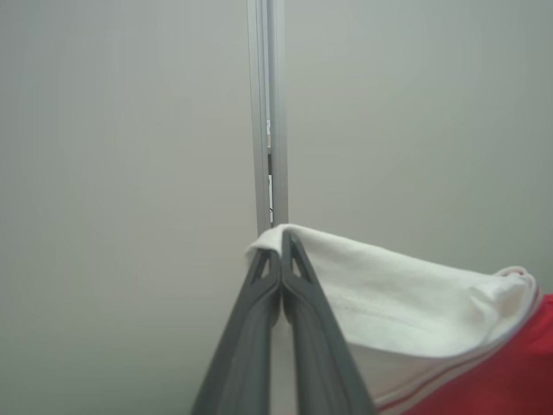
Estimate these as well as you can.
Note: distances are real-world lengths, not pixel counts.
range the spot at (415, 58) to the spot at (335, 64) ... 20.4 cm.
range the spot at (364, 150) to the spot at (40, 383) ... 90.1 cm.
range the spot at (95, 108) to the spot at (430, 221) ... 81.4 cm.
depth reading for the spot at (430, 221) ... 74.3 cm.
farther of the spot at (364, 150) and the spot at (95, 108) ... The spot at (364, 150).
